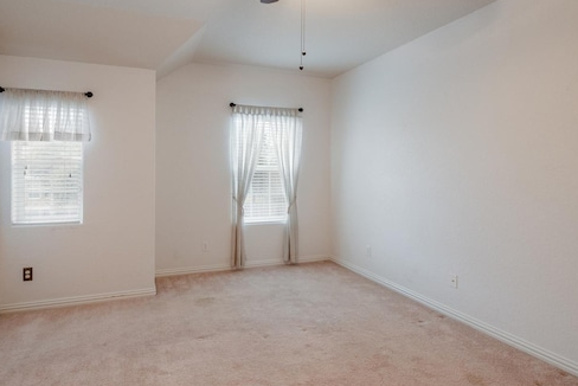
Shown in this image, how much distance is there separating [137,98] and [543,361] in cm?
400

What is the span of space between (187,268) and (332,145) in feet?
8.52

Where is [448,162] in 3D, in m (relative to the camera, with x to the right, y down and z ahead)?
(1.43, -0.28, 3.21)

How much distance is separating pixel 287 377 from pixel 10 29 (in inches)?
134

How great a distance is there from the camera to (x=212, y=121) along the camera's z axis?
4.20 meters

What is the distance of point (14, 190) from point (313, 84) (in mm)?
3744

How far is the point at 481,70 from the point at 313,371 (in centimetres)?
267

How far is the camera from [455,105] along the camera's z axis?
123 inches

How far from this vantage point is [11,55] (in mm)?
2823

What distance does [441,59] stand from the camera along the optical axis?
3221 millimetres

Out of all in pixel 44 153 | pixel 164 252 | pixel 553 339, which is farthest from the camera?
pixel 164 252

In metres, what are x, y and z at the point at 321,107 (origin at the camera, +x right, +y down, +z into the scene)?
(0.45, -1.24, 4.84)

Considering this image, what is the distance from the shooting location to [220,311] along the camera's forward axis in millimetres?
3128

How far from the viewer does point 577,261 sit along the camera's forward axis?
2370mm

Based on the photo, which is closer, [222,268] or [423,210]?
[423,210]

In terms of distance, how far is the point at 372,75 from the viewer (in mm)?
4089

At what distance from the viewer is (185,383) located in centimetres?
209

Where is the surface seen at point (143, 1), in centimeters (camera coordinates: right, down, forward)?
(-113, -148, 245)

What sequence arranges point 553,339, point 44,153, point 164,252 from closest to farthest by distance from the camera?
1. point 553,339
2. point 44,153
3. point 164,252

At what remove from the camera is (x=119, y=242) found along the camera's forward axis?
3.35 m

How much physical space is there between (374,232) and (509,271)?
155 cm

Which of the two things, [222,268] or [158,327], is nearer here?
[158,327]
